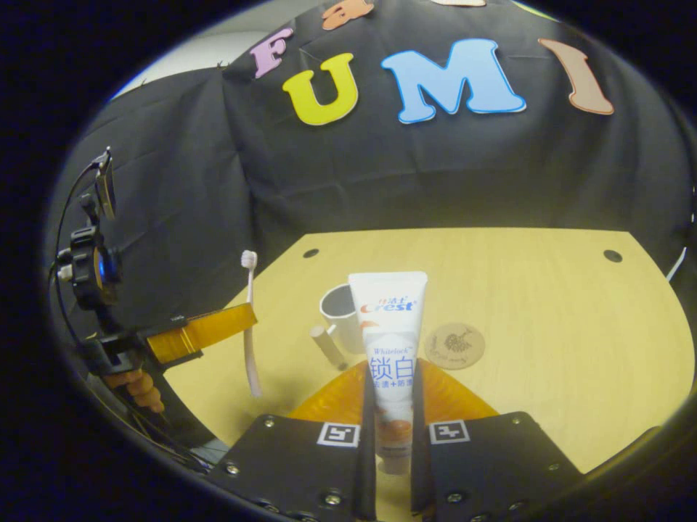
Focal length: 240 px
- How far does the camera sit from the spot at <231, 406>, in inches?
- 11.4 inches
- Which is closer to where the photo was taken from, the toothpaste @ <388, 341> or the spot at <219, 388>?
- the toothpaste @ <388, 341>
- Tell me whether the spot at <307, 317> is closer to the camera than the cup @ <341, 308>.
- no
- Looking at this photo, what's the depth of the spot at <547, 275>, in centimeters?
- 32.5 centimeters
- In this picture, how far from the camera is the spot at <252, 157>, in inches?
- 36.0 inches
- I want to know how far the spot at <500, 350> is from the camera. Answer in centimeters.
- 24.7 centimeters
